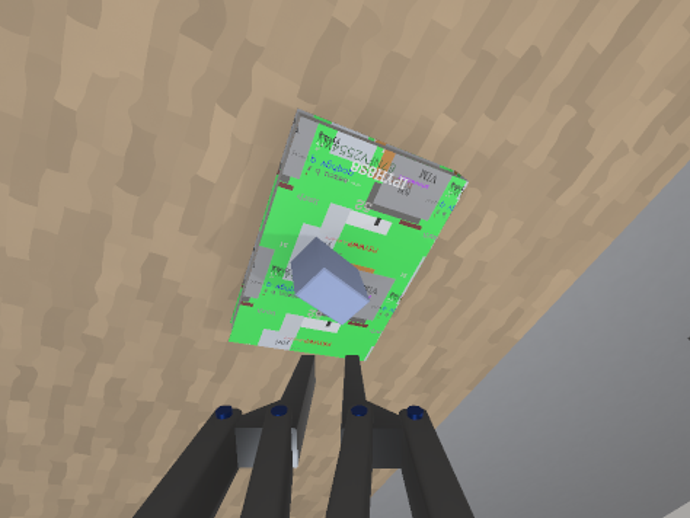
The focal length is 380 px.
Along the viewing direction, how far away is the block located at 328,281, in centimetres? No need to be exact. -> approximately 28 centimetres
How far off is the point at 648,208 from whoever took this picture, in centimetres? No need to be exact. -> approximately 129 centimetres
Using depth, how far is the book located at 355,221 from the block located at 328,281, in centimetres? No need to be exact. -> approximately 6 centimetres
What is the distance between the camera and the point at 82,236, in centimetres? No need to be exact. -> approximately 31 centimetres
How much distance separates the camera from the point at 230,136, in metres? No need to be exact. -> approximately 0.29 metres
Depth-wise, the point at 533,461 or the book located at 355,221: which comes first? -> the book located at 355,221
